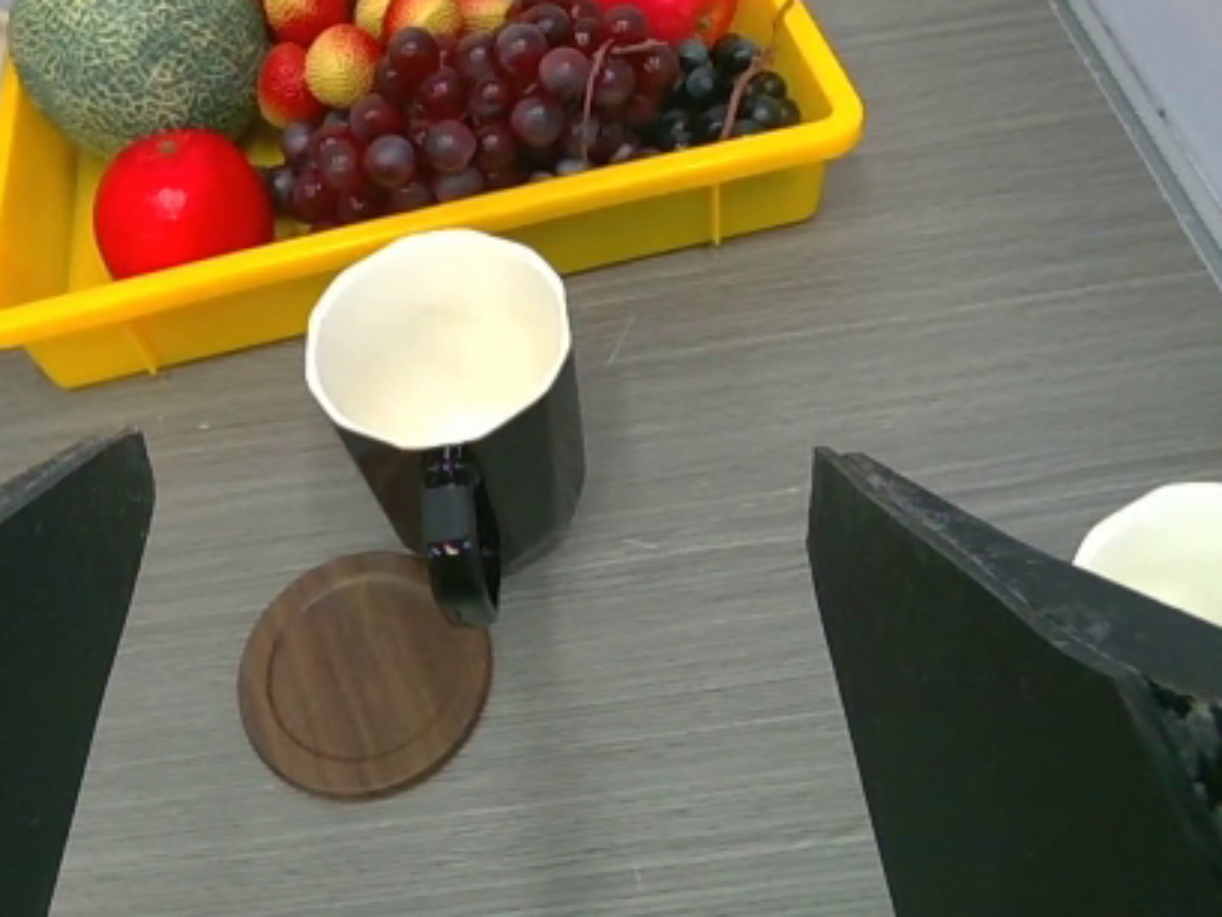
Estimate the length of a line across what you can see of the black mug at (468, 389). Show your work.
Real size ≈ 11.4 cm
Endpoints: (383, 249), (557, 536)
Size in pixels = √((557 − 383)² + (536 − 249)²) = 336 px
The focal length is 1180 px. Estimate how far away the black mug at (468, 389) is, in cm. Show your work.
Distance = focal length × real size / size in pixels = 1180 × 11.4 / 336 = 40.0 cm
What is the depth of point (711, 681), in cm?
39.3
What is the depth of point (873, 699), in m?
0.124
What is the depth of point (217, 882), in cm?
37.5
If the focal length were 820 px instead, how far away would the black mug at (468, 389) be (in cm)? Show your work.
Distance = focal length × real size / size in pixels = 820 × 11.4 / 336 = 27.8 cm
